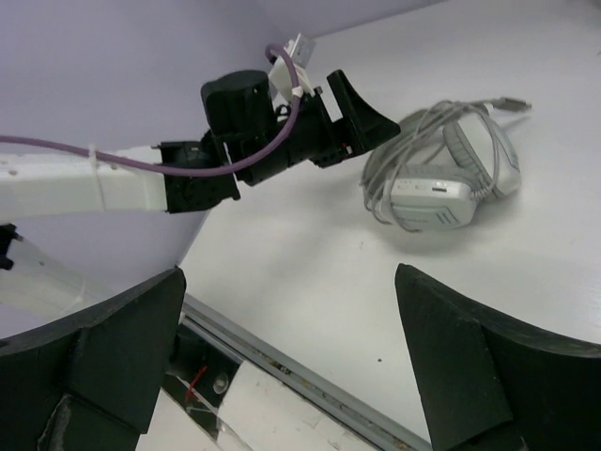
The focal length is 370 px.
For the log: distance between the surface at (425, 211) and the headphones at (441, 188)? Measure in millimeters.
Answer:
31 mm
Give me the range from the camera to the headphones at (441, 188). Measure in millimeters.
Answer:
398 mm
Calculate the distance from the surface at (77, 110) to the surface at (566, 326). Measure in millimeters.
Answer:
820 mm
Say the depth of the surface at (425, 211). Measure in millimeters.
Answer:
411 mm
